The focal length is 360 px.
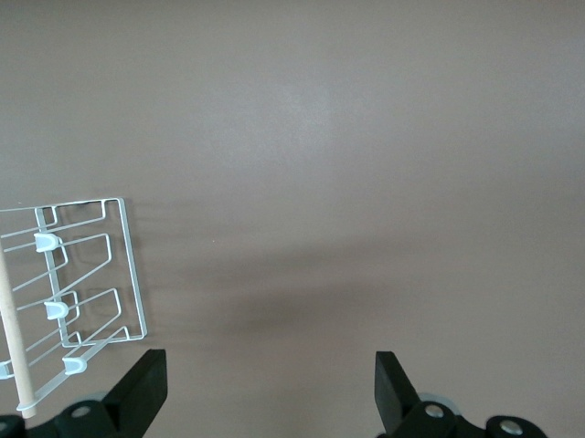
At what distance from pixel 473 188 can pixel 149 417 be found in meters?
0.535

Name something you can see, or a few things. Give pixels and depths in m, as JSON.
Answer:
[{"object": "rack", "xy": [82, 274], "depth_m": 0.555}]

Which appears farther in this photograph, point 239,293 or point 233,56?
point 239,293

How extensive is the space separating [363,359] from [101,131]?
54.0cm

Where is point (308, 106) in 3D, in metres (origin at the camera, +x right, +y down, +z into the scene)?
(0.019, -0.172, 0.520)

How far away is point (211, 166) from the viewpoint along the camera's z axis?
533mm

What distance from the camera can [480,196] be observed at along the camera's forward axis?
539mm

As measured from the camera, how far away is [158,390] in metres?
0.143

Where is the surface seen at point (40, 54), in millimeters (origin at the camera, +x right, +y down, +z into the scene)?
(-370, -245, 510)

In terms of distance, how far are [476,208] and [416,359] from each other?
0.854 ft

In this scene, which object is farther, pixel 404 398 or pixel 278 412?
pixel 278 412

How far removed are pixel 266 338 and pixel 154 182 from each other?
302 mm

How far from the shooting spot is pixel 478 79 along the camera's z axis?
0.514m

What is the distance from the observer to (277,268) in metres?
0.555

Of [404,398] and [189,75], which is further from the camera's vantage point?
[189,75]

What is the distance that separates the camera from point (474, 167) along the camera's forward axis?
0.532 metres

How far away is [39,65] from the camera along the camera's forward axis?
0.512m

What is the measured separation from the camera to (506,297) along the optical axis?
56.1 cm
